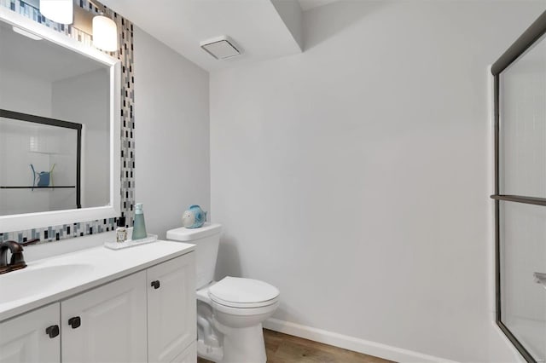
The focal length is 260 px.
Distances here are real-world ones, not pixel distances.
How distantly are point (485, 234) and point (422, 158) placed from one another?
56 cm

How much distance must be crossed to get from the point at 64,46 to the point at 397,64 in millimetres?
1900

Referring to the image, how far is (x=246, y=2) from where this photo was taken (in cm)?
144

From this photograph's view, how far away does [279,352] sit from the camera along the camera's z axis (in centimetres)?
180

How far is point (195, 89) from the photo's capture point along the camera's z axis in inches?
85.5

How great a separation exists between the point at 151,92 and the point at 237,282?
1.42 meters

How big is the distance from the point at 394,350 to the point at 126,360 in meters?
1.57

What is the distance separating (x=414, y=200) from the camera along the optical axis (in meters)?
1.67

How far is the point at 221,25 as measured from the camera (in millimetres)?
1649

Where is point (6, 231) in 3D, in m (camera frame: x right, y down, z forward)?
(-1.10, 0.21, 1.07)

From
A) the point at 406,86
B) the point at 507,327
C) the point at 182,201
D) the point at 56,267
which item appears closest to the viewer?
the point at 56,267

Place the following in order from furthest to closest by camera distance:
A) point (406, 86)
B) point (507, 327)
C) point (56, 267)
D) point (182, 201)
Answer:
point (182, 201), point (406, 86), point (507, 327), point (56, 267)

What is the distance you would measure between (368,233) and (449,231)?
47cm

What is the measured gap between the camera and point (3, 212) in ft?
3.55

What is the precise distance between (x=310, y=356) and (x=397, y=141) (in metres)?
1.56

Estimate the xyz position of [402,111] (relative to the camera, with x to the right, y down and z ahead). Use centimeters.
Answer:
(84, -46, 170)

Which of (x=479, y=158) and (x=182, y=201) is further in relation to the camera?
(x=182, y=201)

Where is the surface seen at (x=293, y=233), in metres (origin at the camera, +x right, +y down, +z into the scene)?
(0.16, 0.40, 2.02)

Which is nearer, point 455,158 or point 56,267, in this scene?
point 56,267

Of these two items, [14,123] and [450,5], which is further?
[450,5]

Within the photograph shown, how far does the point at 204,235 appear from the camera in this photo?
180cm

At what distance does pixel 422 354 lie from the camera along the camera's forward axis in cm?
163

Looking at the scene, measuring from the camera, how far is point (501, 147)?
144 cm
